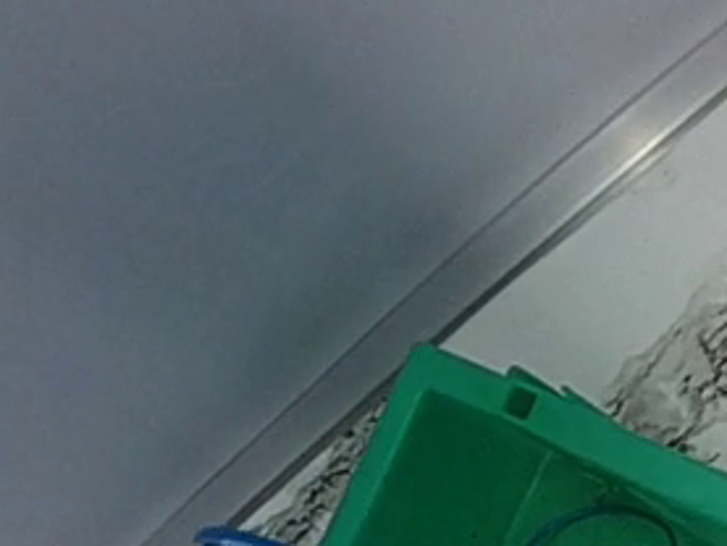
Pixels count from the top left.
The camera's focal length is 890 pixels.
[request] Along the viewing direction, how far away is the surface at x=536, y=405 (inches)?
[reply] The camera is 7.7 inches from the surface at x=536, y=405.
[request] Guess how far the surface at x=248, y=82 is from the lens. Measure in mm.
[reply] It's roughly 243 millimeters from the lens.
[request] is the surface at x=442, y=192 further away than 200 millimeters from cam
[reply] Yes
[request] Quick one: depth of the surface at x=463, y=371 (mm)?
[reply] The depth is 209 millimeters.
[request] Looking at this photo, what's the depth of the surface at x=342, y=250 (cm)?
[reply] 30.9 centimeters, roughly.
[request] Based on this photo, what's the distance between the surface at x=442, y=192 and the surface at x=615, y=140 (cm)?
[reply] Approximately 6.6 centimeters.
